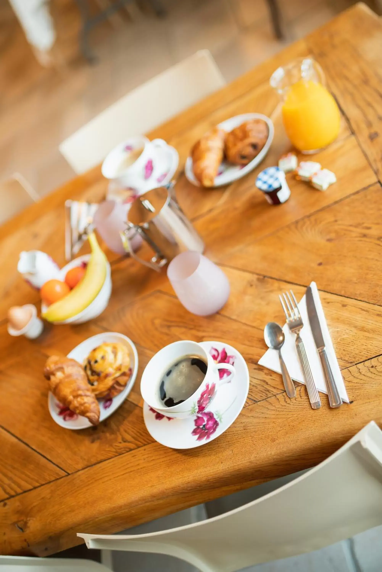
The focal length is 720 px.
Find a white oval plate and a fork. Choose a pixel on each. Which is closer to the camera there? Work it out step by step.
White oval plate: at (80, 358), depth ~ 119.1 cm
Fork: at (299, 345), depth ~ 101.0 cm
Depths: 101.0 < 119.1
Answer: fork
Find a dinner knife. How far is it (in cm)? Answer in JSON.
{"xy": [322, 350], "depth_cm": 98.6}
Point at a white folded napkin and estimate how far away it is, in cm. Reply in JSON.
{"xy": [309, 349], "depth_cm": 99.9}
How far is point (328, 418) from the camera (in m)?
0.919
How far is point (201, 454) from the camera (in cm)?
98.3
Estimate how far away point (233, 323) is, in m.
1.093
